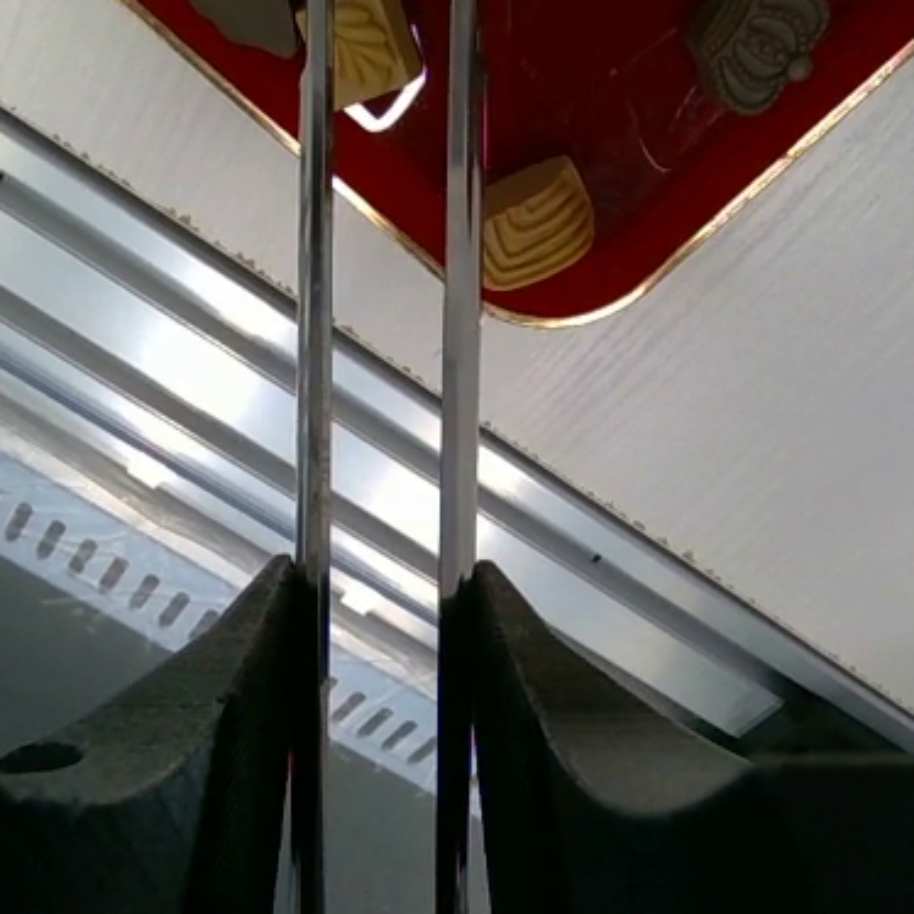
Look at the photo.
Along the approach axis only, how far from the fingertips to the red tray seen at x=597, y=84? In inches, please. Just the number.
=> 4.4
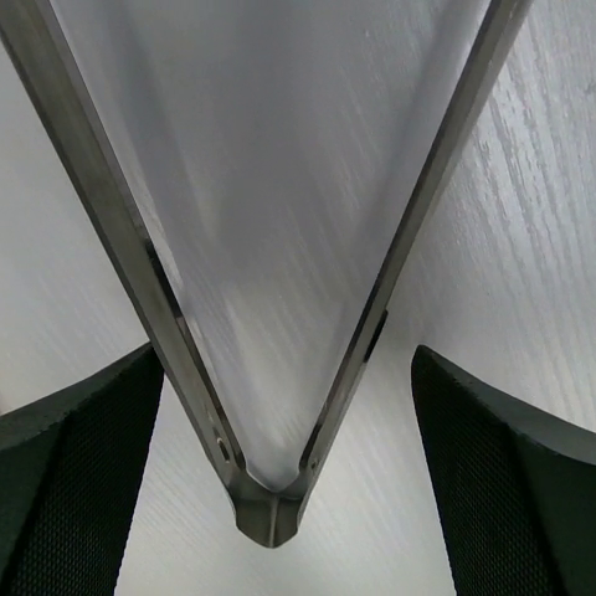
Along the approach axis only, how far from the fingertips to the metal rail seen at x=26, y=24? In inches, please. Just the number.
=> 1.7
